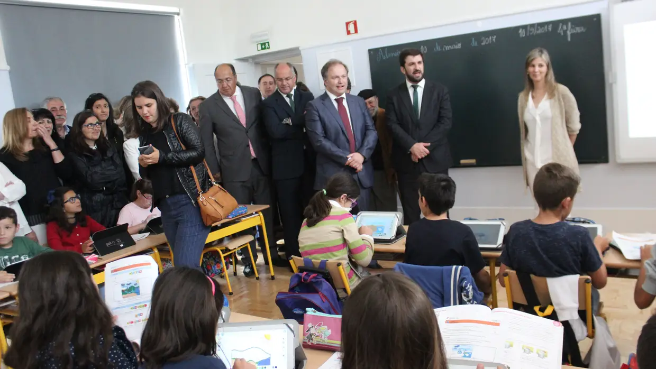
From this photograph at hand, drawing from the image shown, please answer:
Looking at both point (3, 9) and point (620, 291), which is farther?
point (3, 9)

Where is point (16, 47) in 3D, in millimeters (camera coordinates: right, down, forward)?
(-3027, -1332, 4957)

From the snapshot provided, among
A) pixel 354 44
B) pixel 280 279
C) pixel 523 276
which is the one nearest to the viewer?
pixel 523 276

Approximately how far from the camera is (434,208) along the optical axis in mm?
2451

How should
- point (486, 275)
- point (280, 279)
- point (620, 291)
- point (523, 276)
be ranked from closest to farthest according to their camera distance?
point (523, 276), point (486, 275), point (620, 291), point (280, 279)

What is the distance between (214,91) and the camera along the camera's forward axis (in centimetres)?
677

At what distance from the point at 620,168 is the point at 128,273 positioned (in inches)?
154

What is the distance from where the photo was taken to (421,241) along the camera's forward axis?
94.3 inches

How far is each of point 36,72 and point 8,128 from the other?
4.29 ft

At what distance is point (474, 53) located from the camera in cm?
464

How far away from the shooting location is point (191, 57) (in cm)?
650

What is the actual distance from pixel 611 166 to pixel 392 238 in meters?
2.51

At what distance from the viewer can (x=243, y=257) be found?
15.3ft

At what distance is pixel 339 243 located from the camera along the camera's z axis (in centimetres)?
267

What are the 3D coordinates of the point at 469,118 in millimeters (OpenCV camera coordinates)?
(1327, -618, 4789)

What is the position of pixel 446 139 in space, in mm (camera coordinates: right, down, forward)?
(998, -380, 4293)

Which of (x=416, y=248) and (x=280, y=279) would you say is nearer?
(x=416, y=248)

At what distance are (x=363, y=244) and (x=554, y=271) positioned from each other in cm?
95

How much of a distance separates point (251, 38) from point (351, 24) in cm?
157

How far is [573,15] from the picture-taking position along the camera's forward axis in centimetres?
419

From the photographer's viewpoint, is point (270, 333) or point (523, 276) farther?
point (523, 276)

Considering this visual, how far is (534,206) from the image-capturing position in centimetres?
459

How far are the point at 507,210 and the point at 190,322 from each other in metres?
3.99
